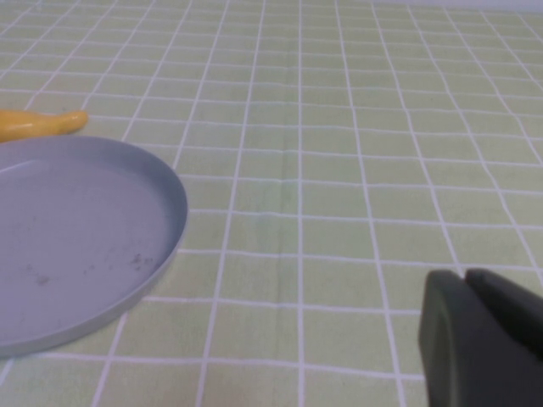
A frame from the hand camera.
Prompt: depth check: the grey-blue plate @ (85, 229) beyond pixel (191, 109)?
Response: No

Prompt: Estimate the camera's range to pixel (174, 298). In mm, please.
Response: Approximately 308 mm.

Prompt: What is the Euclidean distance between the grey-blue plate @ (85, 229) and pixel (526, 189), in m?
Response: 0.336 m or so.

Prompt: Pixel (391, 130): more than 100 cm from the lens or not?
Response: No

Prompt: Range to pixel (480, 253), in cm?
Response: 35.1 cm, roughly.

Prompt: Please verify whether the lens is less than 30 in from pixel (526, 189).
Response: Yes

